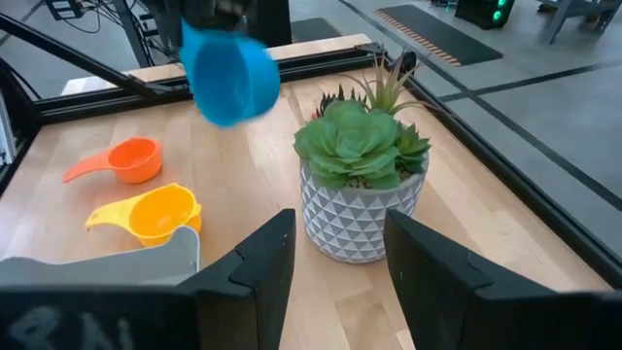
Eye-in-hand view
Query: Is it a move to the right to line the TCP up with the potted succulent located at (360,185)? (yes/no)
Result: Yes
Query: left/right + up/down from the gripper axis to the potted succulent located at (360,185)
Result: Right by 1.3 in, down by 2.1 in
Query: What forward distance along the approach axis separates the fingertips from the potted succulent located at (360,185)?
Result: 6.6 in
